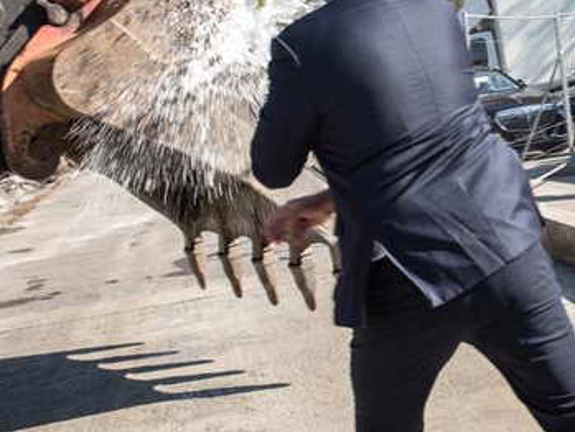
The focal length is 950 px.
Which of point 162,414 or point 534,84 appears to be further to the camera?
point 534,84

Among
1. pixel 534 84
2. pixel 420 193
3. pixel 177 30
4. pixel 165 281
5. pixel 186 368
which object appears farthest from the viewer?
pixel 534 84

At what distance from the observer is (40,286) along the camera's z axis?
9.05m

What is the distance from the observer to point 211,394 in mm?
4791

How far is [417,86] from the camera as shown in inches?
94.5

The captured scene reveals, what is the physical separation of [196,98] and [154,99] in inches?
8.2

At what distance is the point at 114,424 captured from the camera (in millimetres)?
4588

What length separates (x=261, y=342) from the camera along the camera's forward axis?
556 centimetres

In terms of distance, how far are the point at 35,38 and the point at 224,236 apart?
1339 millimetres

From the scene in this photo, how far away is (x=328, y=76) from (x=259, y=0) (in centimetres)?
223

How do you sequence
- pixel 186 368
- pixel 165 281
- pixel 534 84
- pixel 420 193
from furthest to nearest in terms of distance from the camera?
pixel 534 84
pixel 165 281
pixel 186 368
pixel 420 193

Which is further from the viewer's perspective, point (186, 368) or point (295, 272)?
point (186, 368)

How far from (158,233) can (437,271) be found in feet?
31.0

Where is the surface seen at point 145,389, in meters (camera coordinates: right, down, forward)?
(-0.73, 0.90, 5.03)

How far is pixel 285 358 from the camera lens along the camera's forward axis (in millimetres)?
5189

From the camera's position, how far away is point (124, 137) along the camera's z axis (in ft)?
13.5

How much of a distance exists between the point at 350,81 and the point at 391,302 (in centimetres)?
57

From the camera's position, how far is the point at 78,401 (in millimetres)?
5008

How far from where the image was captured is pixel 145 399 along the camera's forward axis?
487 centimetres

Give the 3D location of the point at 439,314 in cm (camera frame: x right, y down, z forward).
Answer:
(38, 25, 240)

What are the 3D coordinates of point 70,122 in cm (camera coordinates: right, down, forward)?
(-96, -41, 425)

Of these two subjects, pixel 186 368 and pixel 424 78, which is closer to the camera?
pixel 424 78

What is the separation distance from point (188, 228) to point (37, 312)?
313cm
